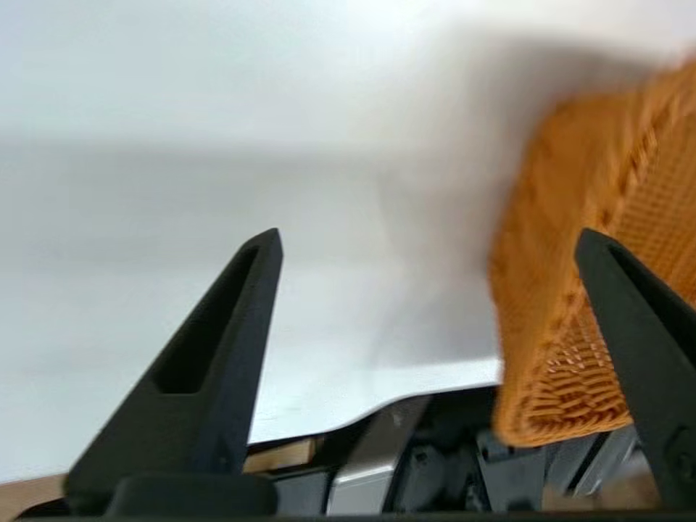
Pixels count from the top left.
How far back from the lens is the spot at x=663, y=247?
294mm
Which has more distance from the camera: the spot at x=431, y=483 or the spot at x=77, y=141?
the spot at x=431, y=483
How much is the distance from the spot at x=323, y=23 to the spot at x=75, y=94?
95mm
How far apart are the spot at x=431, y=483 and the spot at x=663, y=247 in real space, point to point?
276mm
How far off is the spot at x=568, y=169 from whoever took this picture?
196mm
